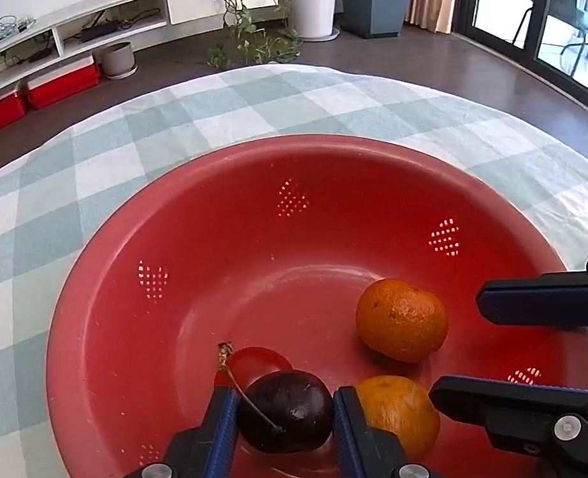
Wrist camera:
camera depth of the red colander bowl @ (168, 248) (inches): 7
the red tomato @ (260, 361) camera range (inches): 6
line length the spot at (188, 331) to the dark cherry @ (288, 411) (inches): 3
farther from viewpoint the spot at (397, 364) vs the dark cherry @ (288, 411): spot at (397, 364)
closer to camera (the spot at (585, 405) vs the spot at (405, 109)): spot at (585, 405)
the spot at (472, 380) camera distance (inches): 4
